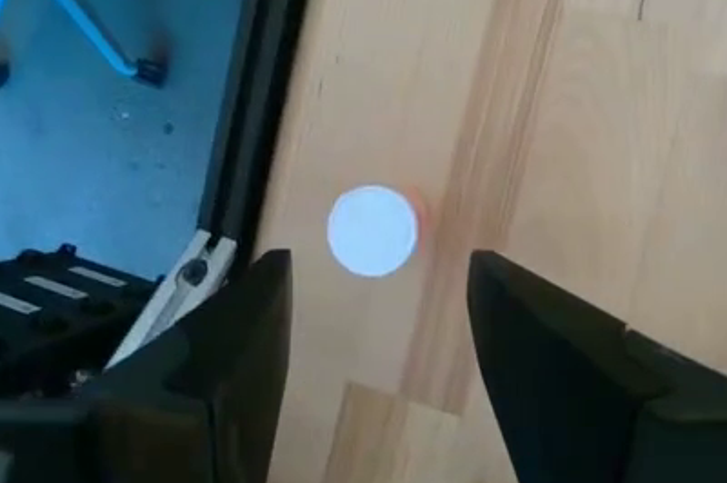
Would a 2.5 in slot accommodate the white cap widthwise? yes
